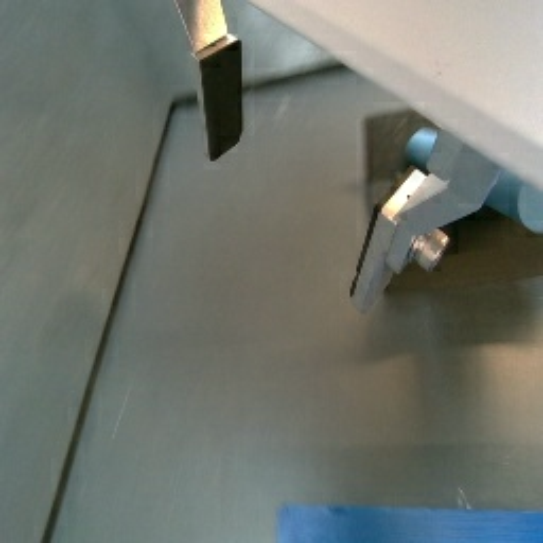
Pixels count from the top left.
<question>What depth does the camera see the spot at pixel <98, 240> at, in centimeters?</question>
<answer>~27.4cm.</answer>
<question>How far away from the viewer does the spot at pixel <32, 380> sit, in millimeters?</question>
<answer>~212mm.</answer>
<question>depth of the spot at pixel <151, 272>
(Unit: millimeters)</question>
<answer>~281mm.</answer>
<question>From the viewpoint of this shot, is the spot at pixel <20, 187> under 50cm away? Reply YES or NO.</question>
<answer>YES.</answer>
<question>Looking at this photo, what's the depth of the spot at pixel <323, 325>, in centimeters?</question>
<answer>~22.7cm.</answer>
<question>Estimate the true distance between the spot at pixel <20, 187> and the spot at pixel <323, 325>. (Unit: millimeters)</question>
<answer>~238mm.</answer>
